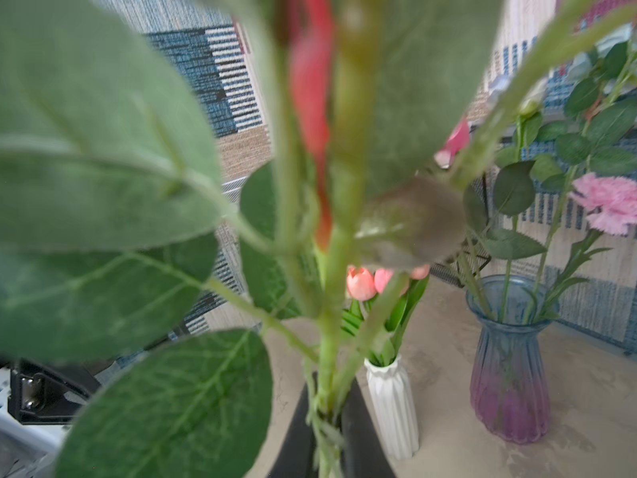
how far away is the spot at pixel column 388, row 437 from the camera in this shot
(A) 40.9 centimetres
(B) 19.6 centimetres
A
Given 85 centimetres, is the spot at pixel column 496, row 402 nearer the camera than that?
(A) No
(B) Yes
B
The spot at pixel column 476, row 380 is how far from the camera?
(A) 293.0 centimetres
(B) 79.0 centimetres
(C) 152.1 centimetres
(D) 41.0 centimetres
D
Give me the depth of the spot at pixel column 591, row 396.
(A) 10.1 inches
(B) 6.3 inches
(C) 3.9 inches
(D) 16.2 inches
D
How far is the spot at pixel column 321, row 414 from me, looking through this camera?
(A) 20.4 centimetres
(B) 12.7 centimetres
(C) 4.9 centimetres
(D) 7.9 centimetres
D
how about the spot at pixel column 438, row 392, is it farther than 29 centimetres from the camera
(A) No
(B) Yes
B
